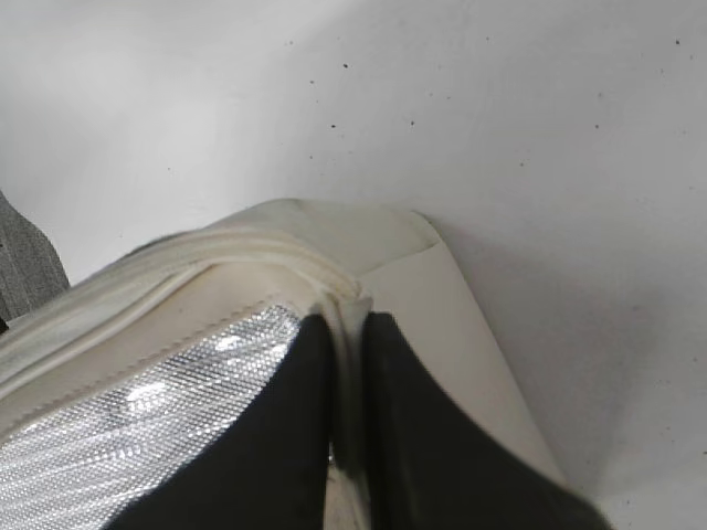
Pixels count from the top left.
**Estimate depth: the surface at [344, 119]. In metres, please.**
0.251

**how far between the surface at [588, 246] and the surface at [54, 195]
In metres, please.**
0.292

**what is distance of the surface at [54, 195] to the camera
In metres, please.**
0.323

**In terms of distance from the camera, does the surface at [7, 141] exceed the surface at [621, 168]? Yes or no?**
Yes.

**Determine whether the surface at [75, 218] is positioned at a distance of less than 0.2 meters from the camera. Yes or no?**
No.

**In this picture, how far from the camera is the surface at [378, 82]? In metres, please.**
0.243

